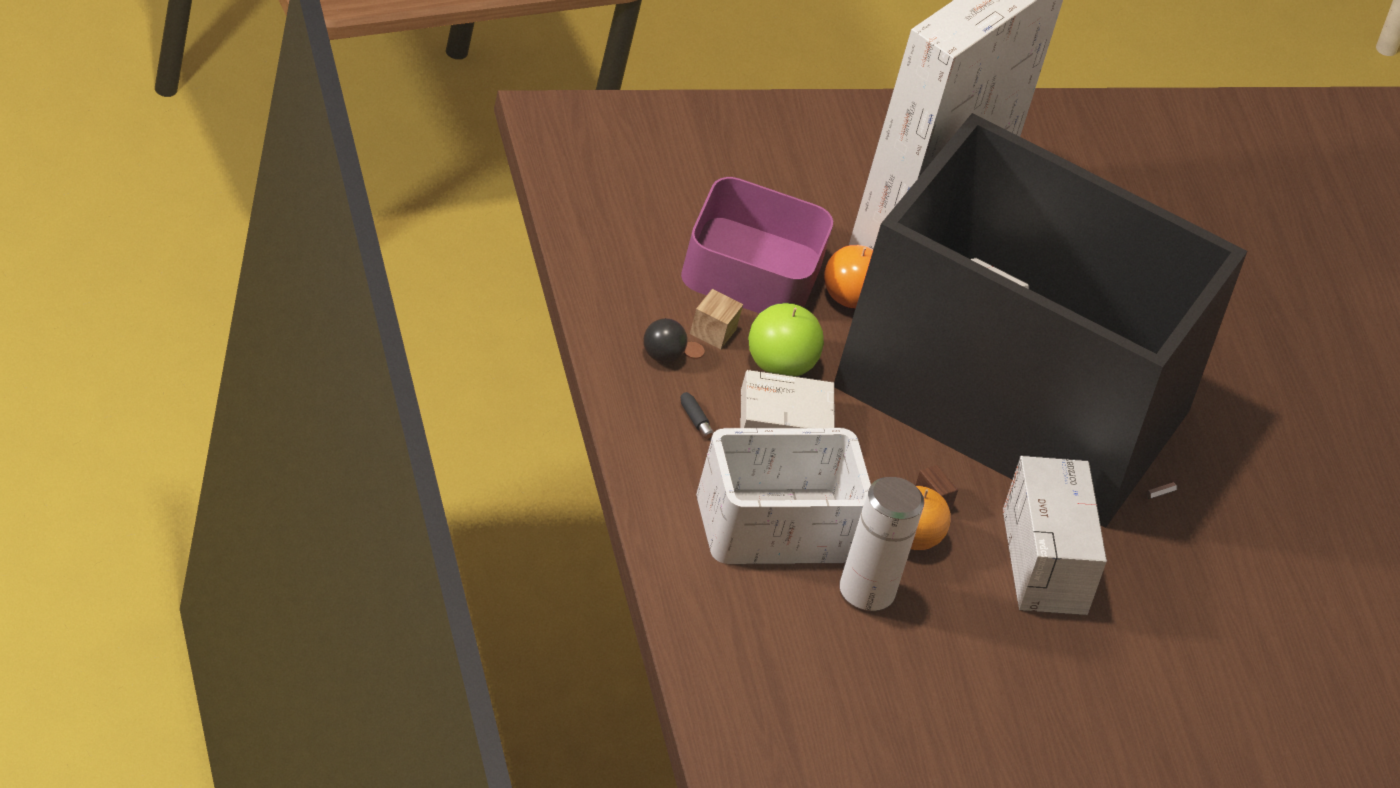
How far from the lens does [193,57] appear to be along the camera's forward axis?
6503 mm

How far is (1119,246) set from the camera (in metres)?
5.14

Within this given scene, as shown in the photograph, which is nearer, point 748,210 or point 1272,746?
point 1272,746

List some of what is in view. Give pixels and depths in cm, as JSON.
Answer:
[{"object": "plug", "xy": [696, 414], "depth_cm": 508.4}, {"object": "box", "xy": [785, 402], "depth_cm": 509.6}]

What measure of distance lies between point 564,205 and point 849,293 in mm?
300

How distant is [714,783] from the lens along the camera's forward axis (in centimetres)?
477.6

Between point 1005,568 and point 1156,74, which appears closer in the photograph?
point 1005,568

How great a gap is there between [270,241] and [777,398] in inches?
23.17

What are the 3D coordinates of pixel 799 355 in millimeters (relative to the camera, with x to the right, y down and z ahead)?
(96, -37, 5119)

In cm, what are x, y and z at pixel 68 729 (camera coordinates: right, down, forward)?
(-67.7, 35.9, 571.2)

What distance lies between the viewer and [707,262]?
519.5cm

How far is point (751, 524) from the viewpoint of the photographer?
493.7 cm

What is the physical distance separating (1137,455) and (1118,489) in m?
0.04

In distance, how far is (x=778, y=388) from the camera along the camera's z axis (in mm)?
5107

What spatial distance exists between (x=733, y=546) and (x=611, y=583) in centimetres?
107.1

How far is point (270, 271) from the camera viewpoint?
535.7 cm

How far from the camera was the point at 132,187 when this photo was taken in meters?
6.32
